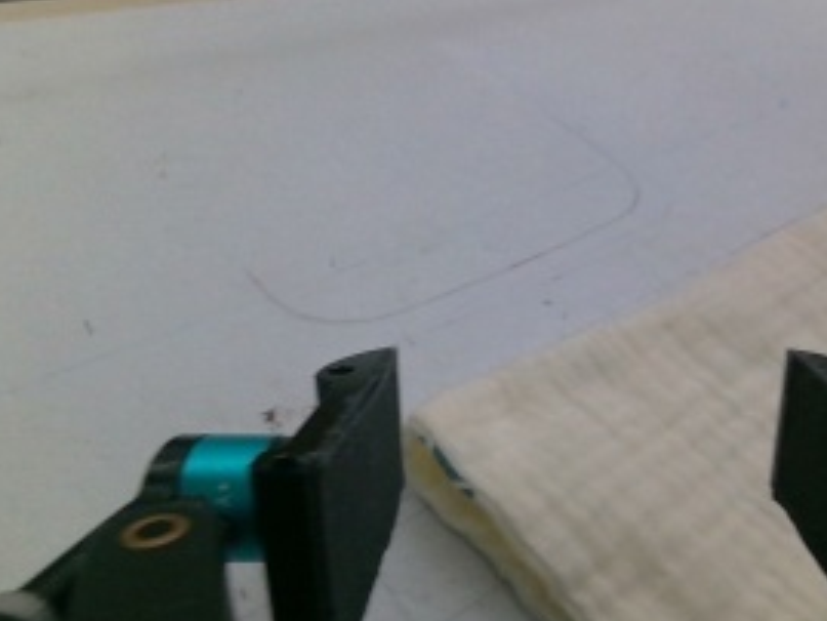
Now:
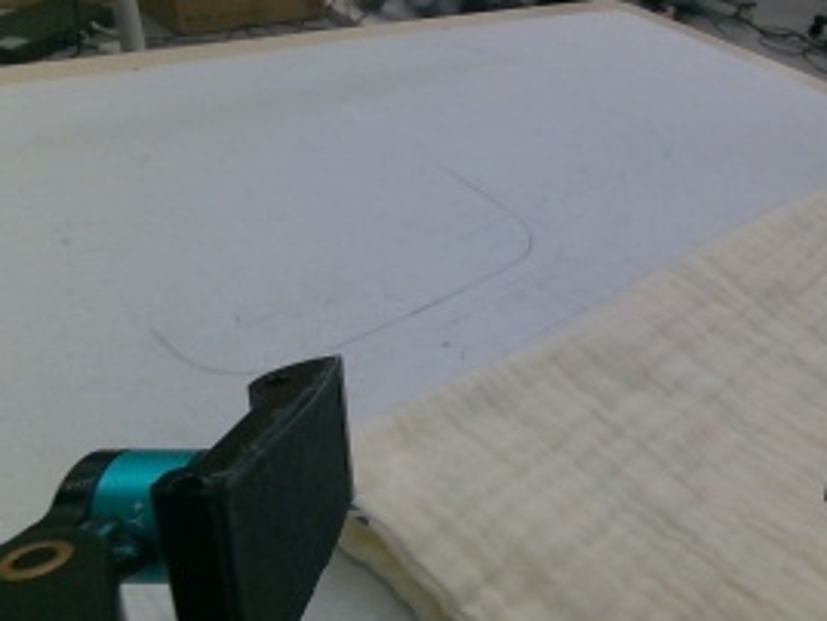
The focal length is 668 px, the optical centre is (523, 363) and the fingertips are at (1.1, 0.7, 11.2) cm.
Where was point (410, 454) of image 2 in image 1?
[515, 422]
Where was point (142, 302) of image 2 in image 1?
[238, 242]
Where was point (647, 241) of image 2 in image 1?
[765, 200]
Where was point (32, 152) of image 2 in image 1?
[130, 81]
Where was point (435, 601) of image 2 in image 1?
[540, 583]
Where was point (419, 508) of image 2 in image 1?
[527, 483]
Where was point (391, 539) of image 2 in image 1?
[497, 514]
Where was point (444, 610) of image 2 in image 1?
[549, 594]
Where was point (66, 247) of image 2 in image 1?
[163, 181]
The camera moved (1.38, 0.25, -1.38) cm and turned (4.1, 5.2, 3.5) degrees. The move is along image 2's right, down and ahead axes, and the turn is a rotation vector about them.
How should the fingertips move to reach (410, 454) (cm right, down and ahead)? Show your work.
Same point in image 1: (515, 422)
Lens distortion: small
Corrected for the turn = (515, 422) rotated by (-4.1, -5.2, -3.5) degrees = (459, 473)
Shift in x = 459 - 410 = 49 px
Pixels from centre = 459 - 523 = -64 px
Depth = (focal length × move right - pixels from centre × move ahead) / shift = (668 × 1.38 - (-64) × (-1.38)) / 49 = (921.84 - 88.32) / 49 = 833.52 / 49 = 17.0 cm
Right of the camera = (x - centre x) × depth / focal length = (410 - 523) × 17.0 / 668 = -2.9 cm
Down from the camera = (y - centre y) × depth / focal length = (454 - 363) × 17.0 / 668 = 2.3 cm
Offset = (right, down, depth) - fingertips = (-2.9, 2.3, 17.0) - (1.1, 0.7, 11.2) = (-4.0, 1.6, 5.8) cm
If I closed now, would that point be between the fingertips? no
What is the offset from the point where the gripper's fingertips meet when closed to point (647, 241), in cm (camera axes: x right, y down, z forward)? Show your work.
Same point in image 1: (765, 200)
Lens distortion: small
Corrected for the turn = (765, 200) rotated by (-4.1, -5.2, -3.5) degrees = (687, 242)
Shift in x = 687 - 647 = 40 px
Pixels from centre = 687 - 523 = 164 px
Depth = (focal length × move right - pixels from centre × move ahead) / shift = (668 × 1.38 - 164 × (-1.38)) / 40 = (921.84 - (-226.32)) / 40 = 1148.16 / 40 = 28.7 cm
Right of the camera = (x - centre x) × depth / focal length = (647 - 523) × 28.7 / 668 = 5.3 cm
Down from the camera = (y - centre y) × depth / focal length = (241 - 363) × 28.7 / 668 = -5.2 cm
Offset = (right, down, depth) - fingertips = (5.3, -5.2, 28.7) - (1.1, 0.7, 11.2) = (4.2, -5.9, 17.5) cm
If I closed now, would that point be between the fingertips? no
